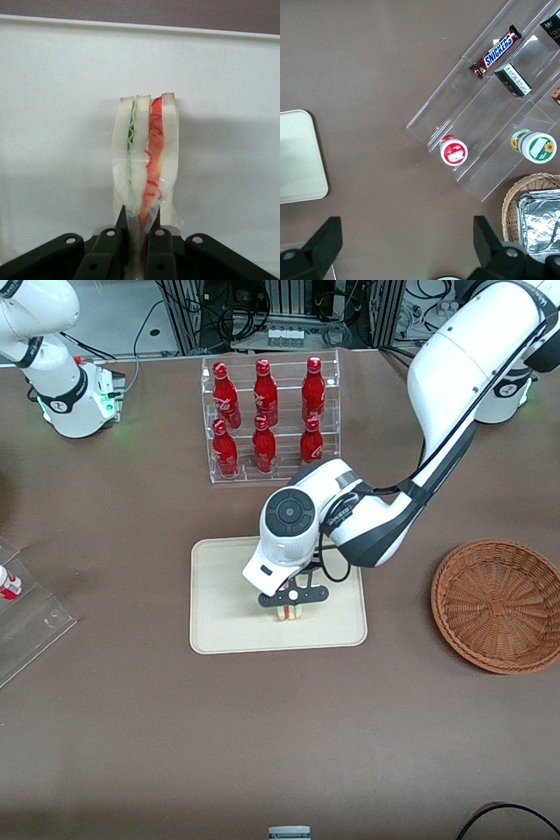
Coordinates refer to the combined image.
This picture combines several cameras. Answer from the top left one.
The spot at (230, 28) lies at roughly 8 inches from the camera.
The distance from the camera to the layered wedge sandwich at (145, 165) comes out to 6 inches.
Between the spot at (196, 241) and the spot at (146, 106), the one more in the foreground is the spot at (196, 241).
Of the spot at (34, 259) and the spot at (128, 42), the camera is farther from the spot at (128, 42).
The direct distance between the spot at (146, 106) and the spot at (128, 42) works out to 3 inches.
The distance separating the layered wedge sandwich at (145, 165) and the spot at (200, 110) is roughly 4 inches.
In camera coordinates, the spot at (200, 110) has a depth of 9 inches.
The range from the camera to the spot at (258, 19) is 8 inches.
